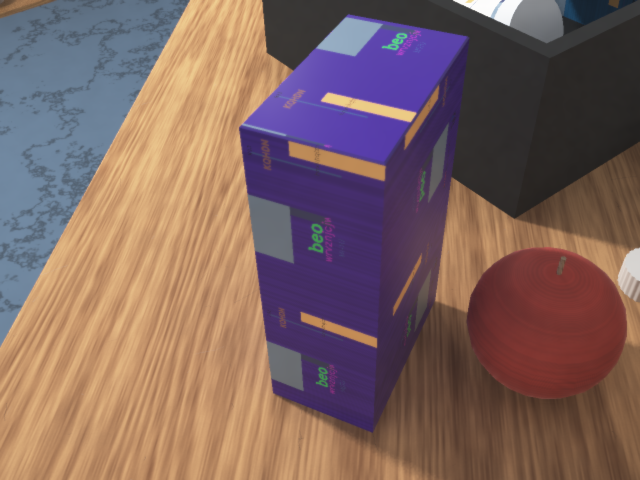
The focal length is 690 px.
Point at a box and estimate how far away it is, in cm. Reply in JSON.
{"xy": [353, 209], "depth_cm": 25.5}
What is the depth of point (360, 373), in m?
0.322
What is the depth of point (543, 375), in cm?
32.6
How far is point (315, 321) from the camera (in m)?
0.311
